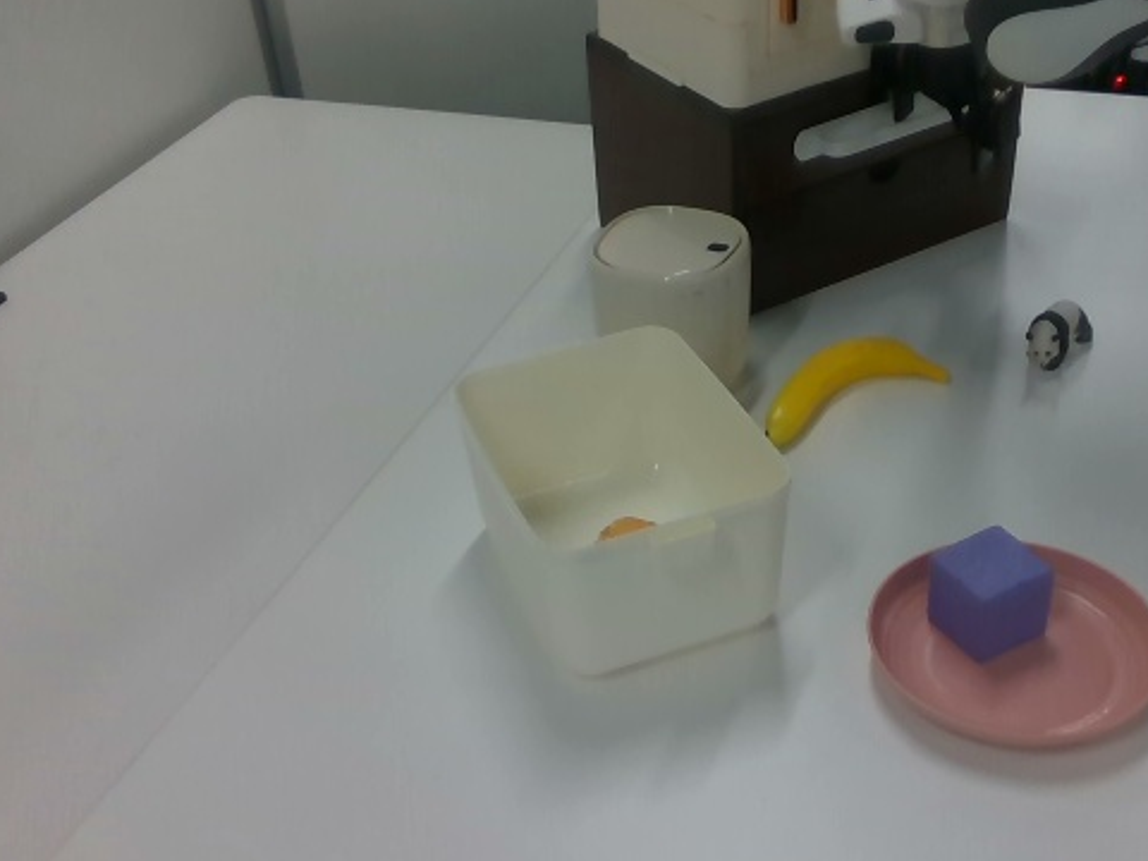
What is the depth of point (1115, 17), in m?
0.99
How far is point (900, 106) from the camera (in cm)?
134.2
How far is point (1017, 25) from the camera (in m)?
1.01
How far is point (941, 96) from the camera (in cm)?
125.8
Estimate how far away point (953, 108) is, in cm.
126.2
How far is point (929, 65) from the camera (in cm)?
120.7
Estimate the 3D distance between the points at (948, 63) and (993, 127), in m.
0.08
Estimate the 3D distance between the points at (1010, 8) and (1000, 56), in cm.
3.8
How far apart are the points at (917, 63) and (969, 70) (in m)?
0.04
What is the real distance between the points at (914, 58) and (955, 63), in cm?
3.4
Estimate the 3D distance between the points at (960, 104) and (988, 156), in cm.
6.3
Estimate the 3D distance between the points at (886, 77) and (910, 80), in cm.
5.2
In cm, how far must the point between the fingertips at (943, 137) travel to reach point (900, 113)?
4.6
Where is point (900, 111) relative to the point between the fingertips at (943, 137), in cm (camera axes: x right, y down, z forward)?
-3.9, -2.5, 0.5
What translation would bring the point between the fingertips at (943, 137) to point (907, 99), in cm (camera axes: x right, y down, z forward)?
-3.3, -3.5, 0.0
